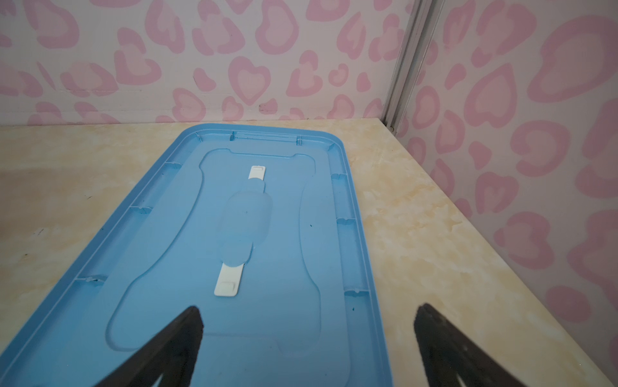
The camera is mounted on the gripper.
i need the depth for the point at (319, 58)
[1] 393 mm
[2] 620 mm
1
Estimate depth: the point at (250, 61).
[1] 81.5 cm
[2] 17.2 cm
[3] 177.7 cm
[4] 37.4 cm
4
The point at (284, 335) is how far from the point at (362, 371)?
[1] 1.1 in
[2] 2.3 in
2
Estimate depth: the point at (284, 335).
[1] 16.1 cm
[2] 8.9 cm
1
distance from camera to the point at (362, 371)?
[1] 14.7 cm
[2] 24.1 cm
1
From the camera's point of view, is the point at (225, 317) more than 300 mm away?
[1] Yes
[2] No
2
